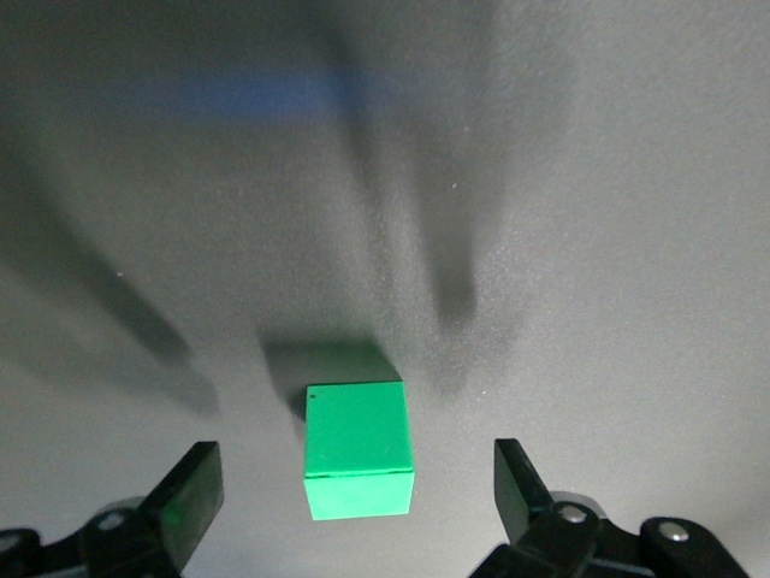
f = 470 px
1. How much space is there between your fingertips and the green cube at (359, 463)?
~1.9 cm
